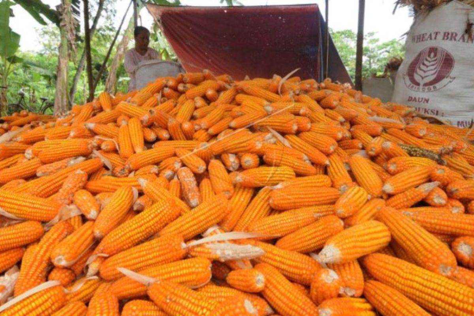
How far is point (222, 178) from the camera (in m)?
0.801
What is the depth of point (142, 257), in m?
0.594
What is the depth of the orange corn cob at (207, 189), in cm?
78.6
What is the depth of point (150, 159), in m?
0.898
